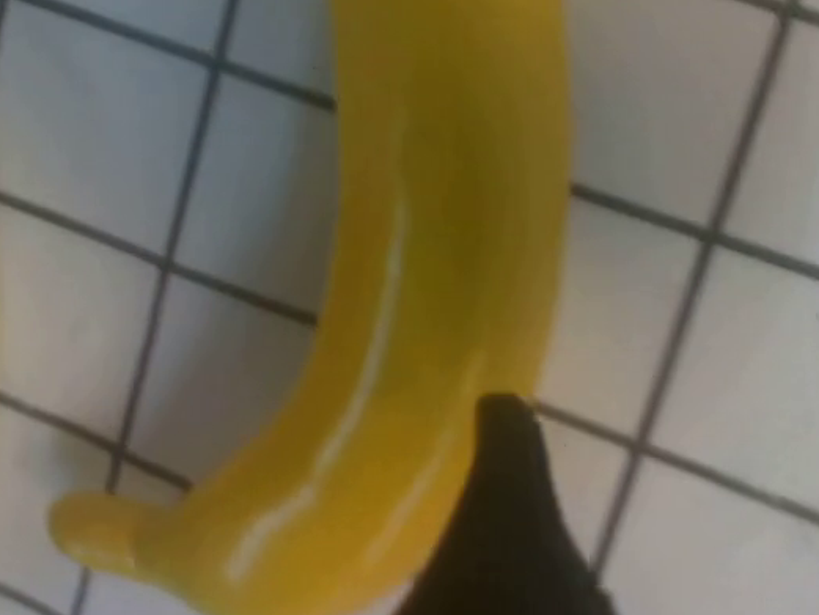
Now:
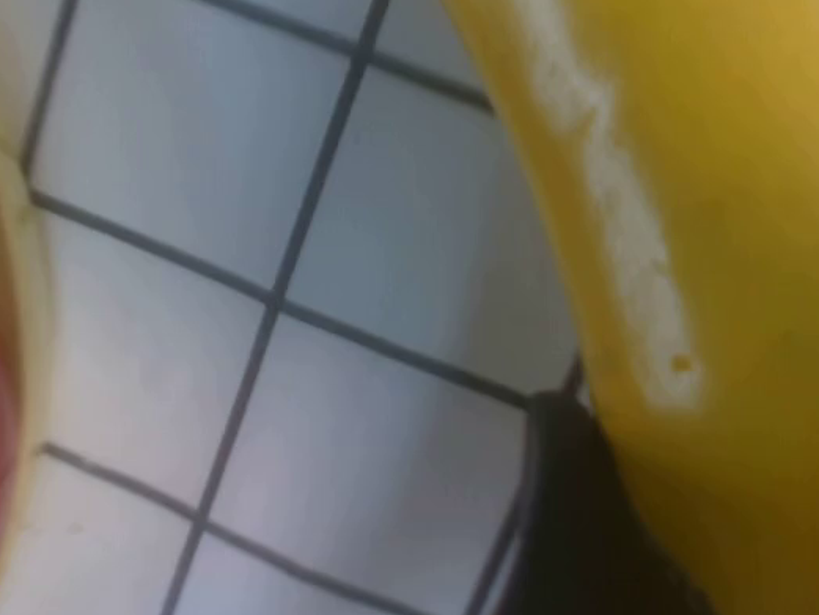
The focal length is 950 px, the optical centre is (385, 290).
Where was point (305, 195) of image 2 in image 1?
[184, 178]
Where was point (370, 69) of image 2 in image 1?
[223, 76]
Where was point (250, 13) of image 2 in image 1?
[131, 34]
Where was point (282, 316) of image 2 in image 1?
[172, 277]
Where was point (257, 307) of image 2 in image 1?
[153, 270]
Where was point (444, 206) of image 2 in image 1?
[289, 182]
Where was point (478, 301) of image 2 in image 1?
[321, 257]
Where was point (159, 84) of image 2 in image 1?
[66, 93]
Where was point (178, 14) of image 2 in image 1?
[77, 38]
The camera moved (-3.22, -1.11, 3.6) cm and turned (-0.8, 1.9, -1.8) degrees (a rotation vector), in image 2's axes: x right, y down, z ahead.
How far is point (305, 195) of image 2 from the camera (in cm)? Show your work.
Match in image 1: (184, 178)
Lens distortion: small
Without the rotation = (184, 178) rotated by (0.8, -1.9, 1.8) degrees = (154, 157)
Parallax in x = 154 - 305 = -151 px
Pixels from centre = 154 - 385 = -231 px
Depth = (focal length · move right - pixels from centre · move ahead) / parallax = (950 · (-3.22) - (-231) · 3.6) / (-151) = (-3059 - (-831.6)) / (-151) = -2227.4 / (-151) = 14.8 cm
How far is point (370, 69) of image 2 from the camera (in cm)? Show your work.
Match in image 1: (223, 76)
Lens distortion: small
Without the rotation = (223, 76) rotated by (0.8, -1.9, 1.8) degrees = (197, 55)
Parallax in x = 197 - 370 = -173 px
Pixels from centre = 197 - 385 = -188 px
Depth = (focal length · move right - pixels from centre · move ahead) / parallax = (950 · (-3.22) - (-188) · 3.6) / (-173) = (-3059 - (-676.8)) / (-173) = -2382.2 / (-173) = 13.8 cm
